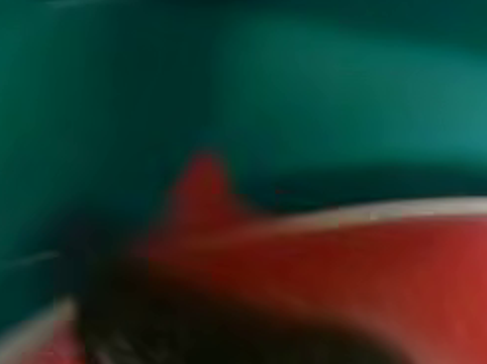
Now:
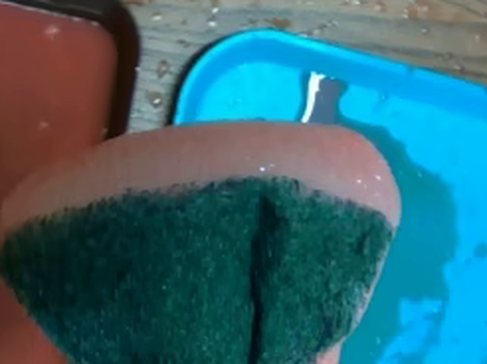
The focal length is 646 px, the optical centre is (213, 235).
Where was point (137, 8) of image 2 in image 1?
out of view
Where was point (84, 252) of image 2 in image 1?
moved
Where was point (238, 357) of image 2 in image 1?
moved
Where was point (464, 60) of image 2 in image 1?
out of view
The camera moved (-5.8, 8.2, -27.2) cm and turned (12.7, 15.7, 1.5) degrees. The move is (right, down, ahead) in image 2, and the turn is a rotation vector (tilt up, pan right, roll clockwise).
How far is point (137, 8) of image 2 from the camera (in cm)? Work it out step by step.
Match in image 1: out of view, so can't triangulate
Depth by eye ≈ 33.8 cm
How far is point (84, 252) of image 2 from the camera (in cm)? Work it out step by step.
Match in image 1: it moved, so can't triangulate
Depth by eye ≈ 9.8 cm
